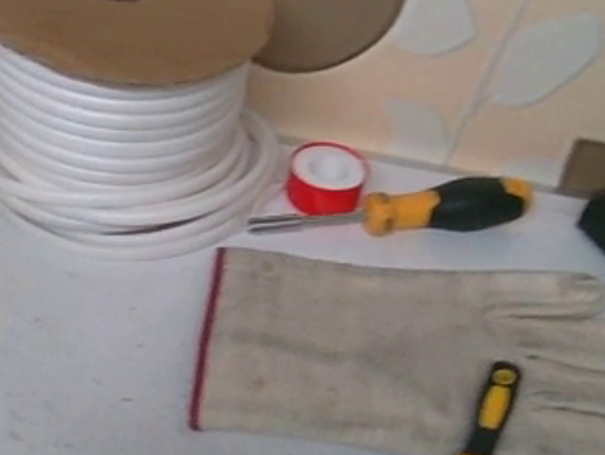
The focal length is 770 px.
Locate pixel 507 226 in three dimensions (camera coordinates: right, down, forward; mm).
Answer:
(130, 1, 527)

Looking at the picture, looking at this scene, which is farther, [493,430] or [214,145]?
[214,145]

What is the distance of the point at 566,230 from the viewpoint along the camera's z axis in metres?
0.533

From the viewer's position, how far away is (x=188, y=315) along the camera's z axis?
419 millimetres

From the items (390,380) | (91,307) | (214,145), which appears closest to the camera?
(390,380)

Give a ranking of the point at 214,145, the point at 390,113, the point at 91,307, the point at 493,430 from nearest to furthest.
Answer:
the point at 493,430 → the point at 91,307 → the point at 214,145 → the point at 390,113

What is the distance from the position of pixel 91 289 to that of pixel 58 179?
6.5 cm

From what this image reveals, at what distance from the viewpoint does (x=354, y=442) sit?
0.363 metres

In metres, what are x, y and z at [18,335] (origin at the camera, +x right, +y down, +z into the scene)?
(-0.150, 0.056, 0.387)

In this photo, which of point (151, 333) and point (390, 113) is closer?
point (151, 333)

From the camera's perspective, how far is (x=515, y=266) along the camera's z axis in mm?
499

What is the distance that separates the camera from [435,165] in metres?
0.590

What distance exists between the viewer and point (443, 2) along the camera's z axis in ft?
1.704

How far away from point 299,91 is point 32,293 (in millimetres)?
250

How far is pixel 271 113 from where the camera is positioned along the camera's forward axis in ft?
1.890

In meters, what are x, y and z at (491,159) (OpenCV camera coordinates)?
(0.132, -0.047, 0.586)

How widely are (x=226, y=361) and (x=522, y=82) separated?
11.56 inches

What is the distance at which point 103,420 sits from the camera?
14.11 inches

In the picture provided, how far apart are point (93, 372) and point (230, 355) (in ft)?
0.232

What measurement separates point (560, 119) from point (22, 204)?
362 mm

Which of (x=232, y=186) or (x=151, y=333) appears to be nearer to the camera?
(x=151, y=333)

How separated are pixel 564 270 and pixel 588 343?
0.081 metres

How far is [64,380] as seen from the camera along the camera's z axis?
0.371 m
